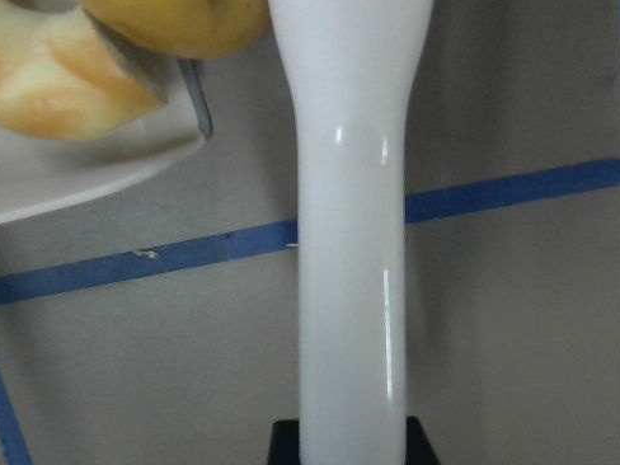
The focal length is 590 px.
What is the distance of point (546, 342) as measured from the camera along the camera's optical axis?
8.39 inches

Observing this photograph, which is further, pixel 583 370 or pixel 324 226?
pixel 583 370

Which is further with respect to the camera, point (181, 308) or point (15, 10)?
point (181, 308)

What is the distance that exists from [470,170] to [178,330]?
115mm

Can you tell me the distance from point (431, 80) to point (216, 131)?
0.07 meters

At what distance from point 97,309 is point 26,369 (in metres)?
0.04

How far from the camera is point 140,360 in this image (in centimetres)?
21.2

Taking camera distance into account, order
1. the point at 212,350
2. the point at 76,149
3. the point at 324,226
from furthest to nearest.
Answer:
the point at 212,350 → the point at 76,149 → the point at 324,226

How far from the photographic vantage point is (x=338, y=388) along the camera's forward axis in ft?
0.40

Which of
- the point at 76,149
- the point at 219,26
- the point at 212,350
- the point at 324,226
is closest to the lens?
the point at 324,226

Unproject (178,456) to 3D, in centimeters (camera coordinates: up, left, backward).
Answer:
(-8.6, 5.0, -22.3)

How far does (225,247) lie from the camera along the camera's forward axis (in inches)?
7.94

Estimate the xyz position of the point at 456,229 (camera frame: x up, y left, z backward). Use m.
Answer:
(0.001, -0.050, -0.201)

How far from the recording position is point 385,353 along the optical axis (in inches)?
4.77

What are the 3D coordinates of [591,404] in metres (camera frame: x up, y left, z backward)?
(-0.064, -0.105, -0.220)

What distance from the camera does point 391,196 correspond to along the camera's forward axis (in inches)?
4.78

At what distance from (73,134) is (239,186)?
54 millimetres

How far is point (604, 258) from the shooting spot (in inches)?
8.08

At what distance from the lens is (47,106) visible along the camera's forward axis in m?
0.16

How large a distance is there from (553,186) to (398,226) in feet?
0.32

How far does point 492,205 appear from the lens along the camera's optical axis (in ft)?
0.65

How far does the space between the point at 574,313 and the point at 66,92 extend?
0.18 metres
